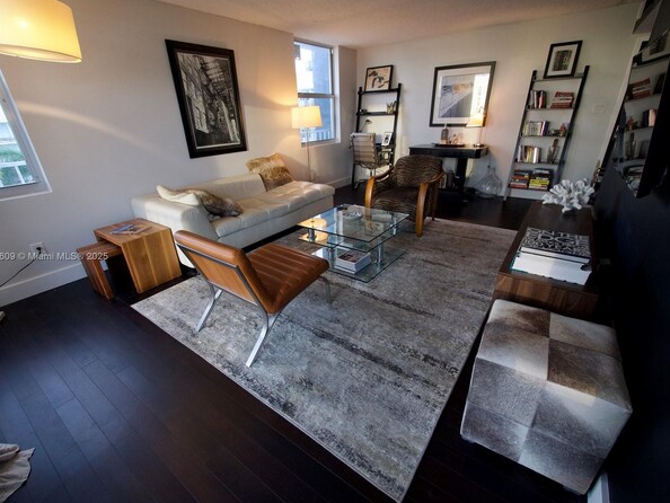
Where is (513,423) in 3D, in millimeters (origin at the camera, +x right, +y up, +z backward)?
(666, -645, -1116)

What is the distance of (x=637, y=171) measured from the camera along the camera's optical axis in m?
1.31

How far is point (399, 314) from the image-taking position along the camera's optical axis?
2095 mm

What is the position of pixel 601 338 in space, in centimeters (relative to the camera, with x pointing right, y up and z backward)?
(103, -34, -118)

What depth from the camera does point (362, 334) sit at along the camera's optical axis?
6.27ft

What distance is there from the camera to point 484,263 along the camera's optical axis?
276 cm

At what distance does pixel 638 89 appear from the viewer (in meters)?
1.53

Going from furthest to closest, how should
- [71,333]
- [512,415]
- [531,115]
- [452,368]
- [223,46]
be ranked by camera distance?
[531,115], [223,46], [71,333], [452,368], [512,415]

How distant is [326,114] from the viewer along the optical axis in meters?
5.38

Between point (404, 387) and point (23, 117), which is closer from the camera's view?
point (404, 387)

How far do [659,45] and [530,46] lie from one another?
11.9ft

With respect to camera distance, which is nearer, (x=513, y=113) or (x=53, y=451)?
(x=53, y=451)

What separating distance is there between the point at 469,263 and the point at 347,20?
10.7 ft

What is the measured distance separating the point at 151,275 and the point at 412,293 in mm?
2216

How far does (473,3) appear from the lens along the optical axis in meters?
3.28

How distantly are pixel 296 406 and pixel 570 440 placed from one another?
1.10 metres

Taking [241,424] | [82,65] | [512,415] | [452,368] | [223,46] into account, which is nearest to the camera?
[512,415]

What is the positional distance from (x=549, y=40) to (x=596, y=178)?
195 cm

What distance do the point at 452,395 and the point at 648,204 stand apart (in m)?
1.26

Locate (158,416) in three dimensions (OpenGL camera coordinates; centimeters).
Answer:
(-88, -82, -142)

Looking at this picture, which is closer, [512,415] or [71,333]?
[512,415]

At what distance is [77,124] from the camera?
97.3 inches

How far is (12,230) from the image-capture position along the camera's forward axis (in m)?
2.29
